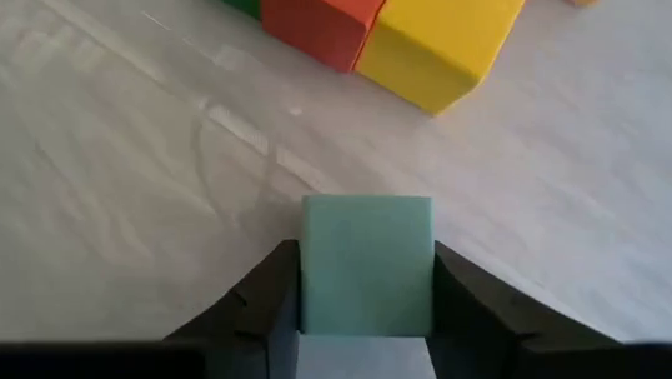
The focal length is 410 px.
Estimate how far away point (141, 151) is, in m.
0.122
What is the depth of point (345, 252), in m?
0.092
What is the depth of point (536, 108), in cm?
13.8
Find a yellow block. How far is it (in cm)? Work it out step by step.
Position in the image: (452, 8)
Edge pixels: (387, 0), (495, 56)
Size in the image = sqrt((495 - 387)^2 + (56 - 0)^2) = 122 px
Actual size ≈ 3.1 cm
Depth = focal length * actual size / size in the image = 410 * 3.1 / 122 = 10.4 cm
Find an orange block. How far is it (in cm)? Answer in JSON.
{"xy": [321, 3], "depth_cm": 10.0}
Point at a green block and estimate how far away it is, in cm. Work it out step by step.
Position in the image: (369, 239)
Edge pixels: (366, 334), (368, 196)
Size in the image = sqrt((368 - 366)^2 + (334 - 196)^2) = 138 px
Actual size ≈ 3.1 cm
Depth = focal length * actual size / size in the image = 410 * 3.1 / 138 = 9.2 cm
